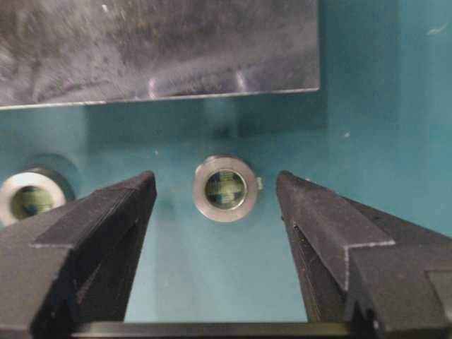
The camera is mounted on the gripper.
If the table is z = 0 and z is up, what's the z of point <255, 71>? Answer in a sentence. Measured up from the table, point <255, 71> is at 0.025 m.
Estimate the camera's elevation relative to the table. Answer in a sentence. The lens's height over the table is 0.178 m.
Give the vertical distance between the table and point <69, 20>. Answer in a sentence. Measured up from the table, point <69, 20> is at 0.025 m.
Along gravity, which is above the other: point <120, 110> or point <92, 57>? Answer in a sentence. The one that's higher is point <92, 57>.
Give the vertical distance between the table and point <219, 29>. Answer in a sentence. Point <219, 29> is 0.025 m above the table.
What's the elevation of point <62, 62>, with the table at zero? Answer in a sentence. Measured up from the table, point <62, 62> is at 0.026 m.
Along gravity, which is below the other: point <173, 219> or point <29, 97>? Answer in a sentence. Of point <173, 219> and point <29, 97>, point <173, 219> is lower.
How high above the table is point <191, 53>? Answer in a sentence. Point <191, 53> is 0.025 m above the table.
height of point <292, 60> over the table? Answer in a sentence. Relative to the table, the height of point <292, 60> is 0.025 m.
